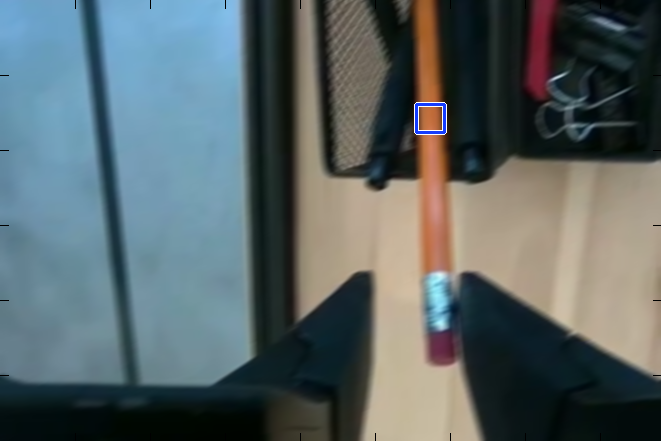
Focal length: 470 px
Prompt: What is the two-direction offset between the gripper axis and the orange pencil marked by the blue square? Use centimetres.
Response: right by 0.4 / up by 3.7

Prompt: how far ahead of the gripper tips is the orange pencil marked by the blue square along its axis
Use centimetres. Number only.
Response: 2.2

